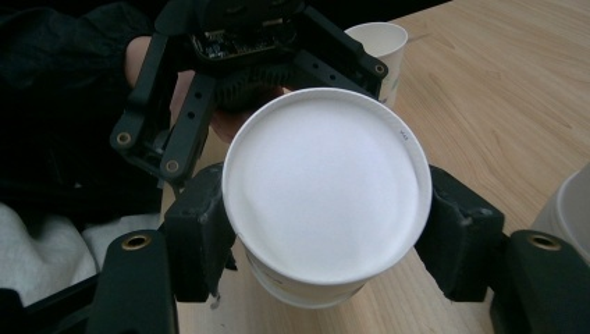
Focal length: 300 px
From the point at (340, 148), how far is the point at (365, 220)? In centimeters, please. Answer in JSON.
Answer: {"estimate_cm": 2.1}
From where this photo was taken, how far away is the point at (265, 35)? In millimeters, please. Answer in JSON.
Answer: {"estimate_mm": 151}
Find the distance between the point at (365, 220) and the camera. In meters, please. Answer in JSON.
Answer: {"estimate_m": 0.078}
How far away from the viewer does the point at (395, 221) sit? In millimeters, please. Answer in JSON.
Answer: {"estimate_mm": 78}
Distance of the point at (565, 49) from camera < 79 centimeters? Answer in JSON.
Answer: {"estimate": true}
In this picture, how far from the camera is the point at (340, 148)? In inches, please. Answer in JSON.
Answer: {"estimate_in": 3.3}
